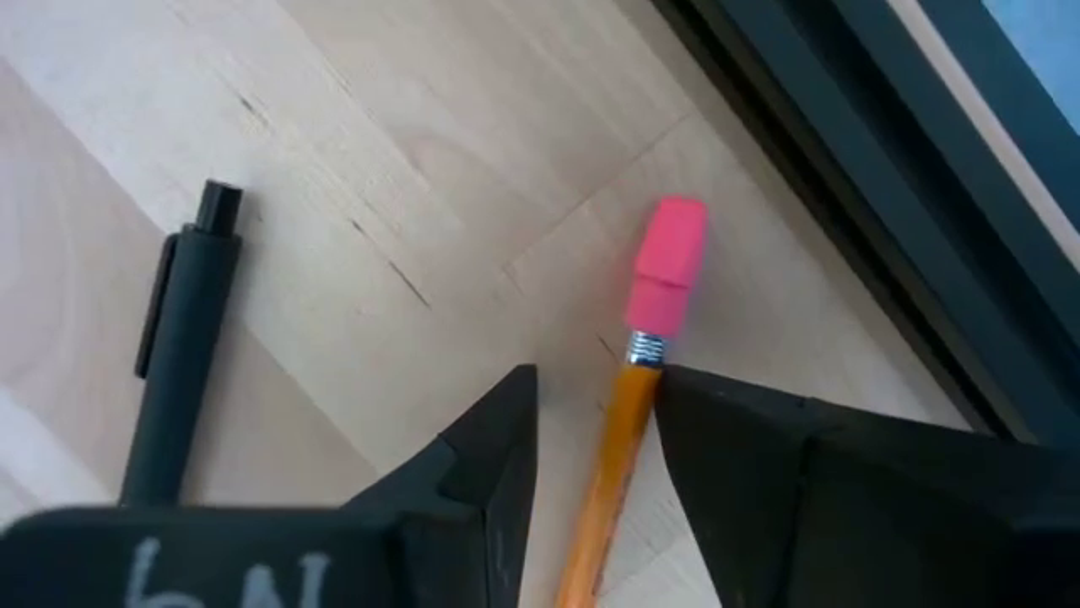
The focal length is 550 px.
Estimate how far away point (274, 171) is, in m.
0.102
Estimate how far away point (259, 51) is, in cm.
9.9
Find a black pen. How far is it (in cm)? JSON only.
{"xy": [199, 252], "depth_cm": 10.1}
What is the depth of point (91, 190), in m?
0.103
